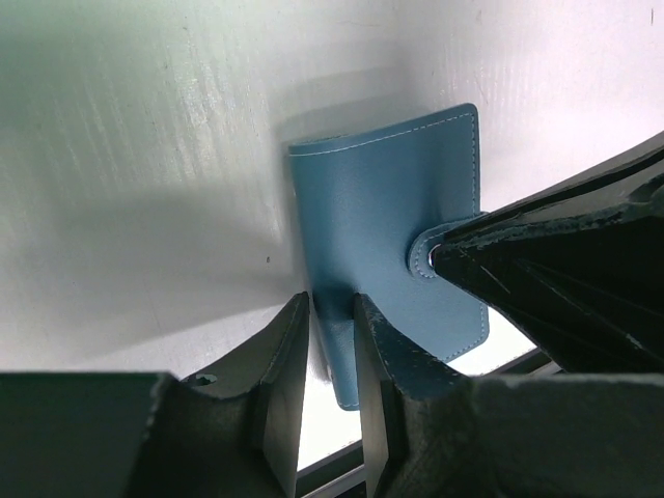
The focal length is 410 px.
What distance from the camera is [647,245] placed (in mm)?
88

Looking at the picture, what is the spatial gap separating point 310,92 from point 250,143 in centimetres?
2.7

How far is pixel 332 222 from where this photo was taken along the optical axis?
0.470ft

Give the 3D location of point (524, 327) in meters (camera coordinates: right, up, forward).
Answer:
(0.061, -0.021, 0.128)

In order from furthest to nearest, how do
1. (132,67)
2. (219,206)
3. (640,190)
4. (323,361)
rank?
(323,361)
(219,206)
(132,67)
(640,190)

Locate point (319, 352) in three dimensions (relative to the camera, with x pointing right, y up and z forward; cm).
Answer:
(-0.5, -3.9, 17.2)

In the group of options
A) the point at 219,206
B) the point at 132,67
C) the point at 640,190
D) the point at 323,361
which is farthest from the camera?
the point at 323,361

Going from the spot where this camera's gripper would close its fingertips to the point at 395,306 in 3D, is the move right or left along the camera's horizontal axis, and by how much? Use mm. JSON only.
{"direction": "right", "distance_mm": 28}

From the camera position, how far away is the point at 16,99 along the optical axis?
0.343 feet

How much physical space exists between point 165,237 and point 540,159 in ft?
0.531

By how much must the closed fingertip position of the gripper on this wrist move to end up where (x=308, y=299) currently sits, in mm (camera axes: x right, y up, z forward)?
(-7, 2, 3)

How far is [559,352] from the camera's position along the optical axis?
0.119 m

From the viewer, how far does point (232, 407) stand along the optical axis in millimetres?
51

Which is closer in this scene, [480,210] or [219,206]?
[219,206]

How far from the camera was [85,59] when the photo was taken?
0.354 ft

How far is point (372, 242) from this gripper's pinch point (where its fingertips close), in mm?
29

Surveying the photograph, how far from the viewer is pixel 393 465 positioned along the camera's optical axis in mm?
65

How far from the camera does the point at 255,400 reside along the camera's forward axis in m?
0.065

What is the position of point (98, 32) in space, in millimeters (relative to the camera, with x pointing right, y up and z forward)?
(-62, 61, 107)

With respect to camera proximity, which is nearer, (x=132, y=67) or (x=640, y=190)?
(x=640, y=190)

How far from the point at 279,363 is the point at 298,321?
3.8cm

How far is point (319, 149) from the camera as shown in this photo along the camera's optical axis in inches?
5.28

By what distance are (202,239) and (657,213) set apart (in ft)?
0.401

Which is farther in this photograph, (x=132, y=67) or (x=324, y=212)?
(x=324, y=212)

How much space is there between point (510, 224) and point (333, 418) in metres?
0.116

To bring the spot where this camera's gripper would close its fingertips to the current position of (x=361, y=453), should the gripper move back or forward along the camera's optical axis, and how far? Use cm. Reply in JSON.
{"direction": "forward", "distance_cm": 5.0}

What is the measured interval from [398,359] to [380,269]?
0.238ft
